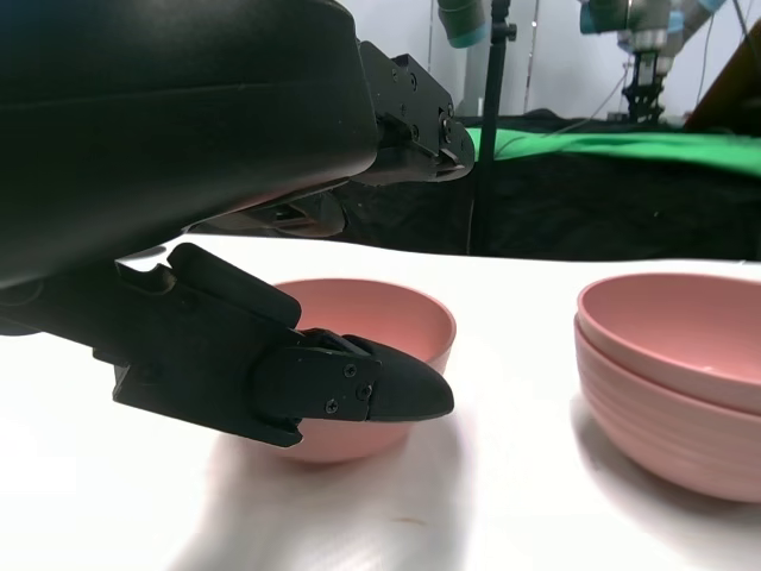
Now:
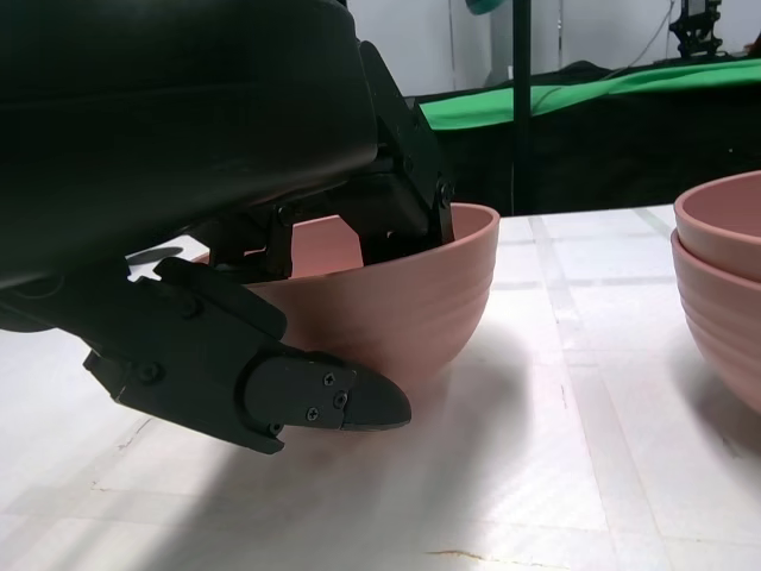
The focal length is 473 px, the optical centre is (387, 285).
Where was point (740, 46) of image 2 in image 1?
[681, 112]
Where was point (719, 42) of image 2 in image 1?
[662, 109]
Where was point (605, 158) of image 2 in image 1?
[553, 206]
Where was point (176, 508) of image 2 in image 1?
[214, 479]
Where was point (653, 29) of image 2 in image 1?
[610, 87]
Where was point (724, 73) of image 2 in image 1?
[658, 147]
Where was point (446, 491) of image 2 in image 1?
[406, 480]
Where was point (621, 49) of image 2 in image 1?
[581, 100]
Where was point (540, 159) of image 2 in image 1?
[497, 199]
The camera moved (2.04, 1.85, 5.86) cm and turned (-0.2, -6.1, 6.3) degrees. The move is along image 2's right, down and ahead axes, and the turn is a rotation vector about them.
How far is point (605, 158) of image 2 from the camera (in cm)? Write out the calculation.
Same point in image 1: (553, 206)
Lens distortion: small
Corrected for the turn = (553, 206) rotated by (0.2, 6.1, -6.3) degrees = (602, 179)
Shift in y = 179 - 158 = 21 px
Pixels from centre = 179 - 285 = -106 px
Depth = (focal length * move down - pixels from centre * move ahead) / shift = (473 * 1.85 - (-106) * 5.86) / 21 = (875.05 - (-621.16)) / 21 = 1496.21 / 21 = 71.2 cm
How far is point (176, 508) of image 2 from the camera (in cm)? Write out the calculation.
Same point in image 1: (214, 479)
Lens distortion: small
Corrected for the turn = (214, 479) rotated by (0.2, 6.1, -6.3) degrees = (290, 486)
Shift in x = 290 - 176 = 114 px
Pixels from centre = 290 - 387 = -97 px
Depth = (focal length * move right - pixels from centre * move ahead) / shift = (473 * 2.04 - (-97) * 5.86) / 114 = (964.92 - (-568.42)) / 114 = 1533.34 / 114 = 13.5 cm
